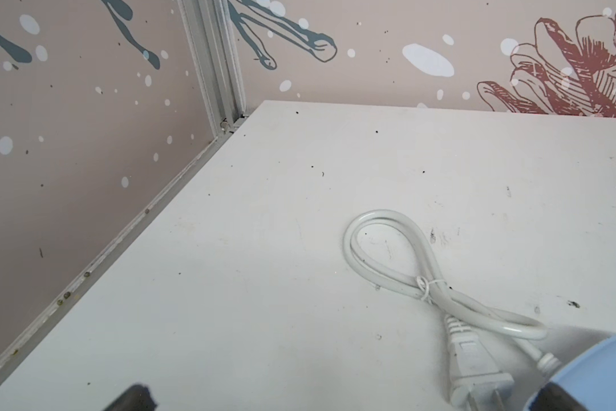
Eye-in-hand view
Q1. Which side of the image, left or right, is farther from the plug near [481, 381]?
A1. left

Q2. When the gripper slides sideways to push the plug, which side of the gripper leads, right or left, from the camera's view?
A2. right

